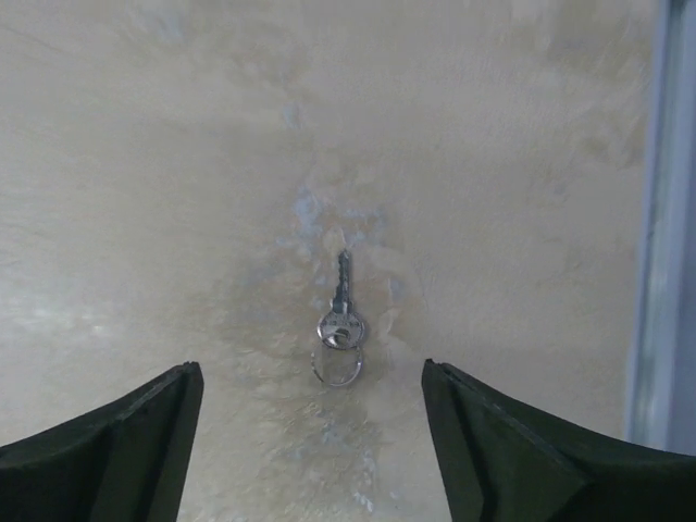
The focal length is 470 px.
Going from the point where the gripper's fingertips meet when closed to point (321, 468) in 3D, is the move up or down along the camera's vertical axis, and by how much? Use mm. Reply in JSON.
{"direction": "down", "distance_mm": 52}

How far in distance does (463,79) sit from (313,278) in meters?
0.119

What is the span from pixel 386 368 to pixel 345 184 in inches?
3.35

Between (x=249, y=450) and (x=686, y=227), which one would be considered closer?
(x=249, y=450)

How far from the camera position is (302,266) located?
212 millimetres

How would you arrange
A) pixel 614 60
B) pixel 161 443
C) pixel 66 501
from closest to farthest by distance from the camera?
1. pixel 66 501
2. pixel 161 443
3. pixel 614 60

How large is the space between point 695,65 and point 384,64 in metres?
0.168

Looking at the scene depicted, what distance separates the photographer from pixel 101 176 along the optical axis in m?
0.206

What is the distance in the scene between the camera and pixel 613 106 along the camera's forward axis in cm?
23.6

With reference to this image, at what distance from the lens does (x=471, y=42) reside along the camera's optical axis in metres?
0.232

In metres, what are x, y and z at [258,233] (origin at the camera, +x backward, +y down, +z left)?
(-0.211, -0.012, 0.041)

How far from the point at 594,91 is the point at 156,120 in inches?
8.24

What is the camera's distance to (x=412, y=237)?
219 mm

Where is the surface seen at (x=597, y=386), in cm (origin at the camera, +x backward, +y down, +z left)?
(-22.1, 5.7, -11.4)

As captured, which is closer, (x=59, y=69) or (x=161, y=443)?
(x=161, y=443)

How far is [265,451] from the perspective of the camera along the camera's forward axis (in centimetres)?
20.2

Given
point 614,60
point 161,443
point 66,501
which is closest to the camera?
point 66,501

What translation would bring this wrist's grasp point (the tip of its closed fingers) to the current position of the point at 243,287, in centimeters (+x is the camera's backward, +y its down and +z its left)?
(-6.3, -2.6, 3.6)

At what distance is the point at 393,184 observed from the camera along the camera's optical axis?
220 millimetres

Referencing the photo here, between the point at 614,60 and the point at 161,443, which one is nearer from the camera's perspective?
the point at 161,443

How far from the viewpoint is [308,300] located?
210 mm

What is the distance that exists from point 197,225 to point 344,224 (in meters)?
0.066

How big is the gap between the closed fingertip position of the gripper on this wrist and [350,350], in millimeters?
66

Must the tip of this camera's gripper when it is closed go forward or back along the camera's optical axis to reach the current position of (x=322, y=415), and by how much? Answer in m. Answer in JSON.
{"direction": "forward", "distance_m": 0.061}

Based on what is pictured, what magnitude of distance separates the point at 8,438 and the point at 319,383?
136mm

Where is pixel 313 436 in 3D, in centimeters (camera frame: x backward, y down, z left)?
(-20.5, 7.7, 1.5)

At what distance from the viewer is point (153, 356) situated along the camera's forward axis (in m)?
0.201
